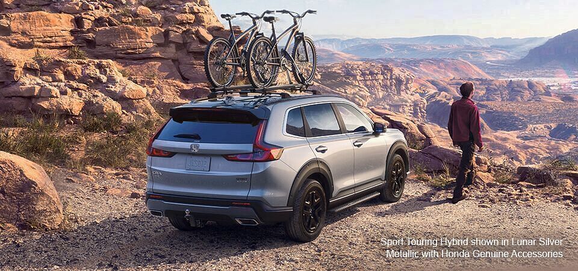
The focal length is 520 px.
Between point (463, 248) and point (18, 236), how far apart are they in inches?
202

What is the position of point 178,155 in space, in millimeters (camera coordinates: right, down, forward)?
(-1174, 214, 5562)

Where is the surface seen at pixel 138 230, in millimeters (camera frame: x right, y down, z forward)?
(-1914, 1211, 6645)

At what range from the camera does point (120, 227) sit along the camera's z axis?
22.1 ft

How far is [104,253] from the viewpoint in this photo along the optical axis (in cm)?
570

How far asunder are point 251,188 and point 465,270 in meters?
2.27

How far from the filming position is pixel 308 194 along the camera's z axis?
580cm

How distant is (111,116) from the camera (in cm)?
1289

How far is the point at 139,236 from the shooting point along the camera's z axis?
6406 mm

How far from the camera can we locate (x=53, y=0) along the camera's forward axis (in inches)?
746

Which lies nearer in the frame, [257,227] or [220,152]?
[220,152]

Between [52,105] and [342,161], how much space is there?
9139 mm

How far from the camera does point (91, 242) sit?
6.08 m

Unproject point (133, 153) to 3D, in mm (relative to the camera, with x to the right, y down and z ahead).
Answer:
(-3363, 398, 11359)

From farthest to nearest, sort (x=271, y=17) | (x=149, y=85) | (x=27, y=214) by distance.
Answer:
1. (x=149, y=85)
2. (x=271, y=17)
3. (x=27, y=214)

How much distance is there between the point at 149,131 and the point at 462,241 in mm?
8660

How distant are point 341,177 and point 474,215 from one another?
2.52m

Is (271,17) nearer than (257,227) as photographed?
No

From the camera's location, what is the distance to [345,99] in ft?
23.5

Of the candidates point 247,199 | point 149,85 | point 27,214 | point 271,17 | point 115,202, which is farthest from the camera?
point 149,85

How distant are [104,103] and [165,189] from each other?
8.60 m

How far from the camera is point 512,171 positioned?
507 inches

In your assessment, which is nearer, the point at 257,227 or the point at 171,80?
the point at 257,227
